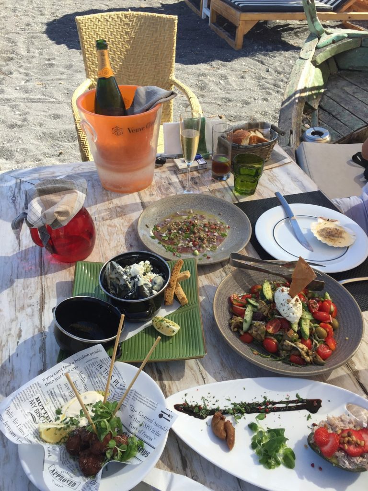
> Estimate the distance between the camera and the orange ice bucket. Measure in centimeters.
107.8 cm
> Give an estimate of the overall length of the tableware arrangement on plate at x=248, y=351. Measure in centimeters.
25.7 cm
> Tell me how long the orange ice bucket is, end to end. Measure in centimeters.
24.6 cm
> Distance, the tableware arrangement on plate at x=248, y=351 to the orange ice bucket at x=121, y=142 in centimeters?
53.5 cm
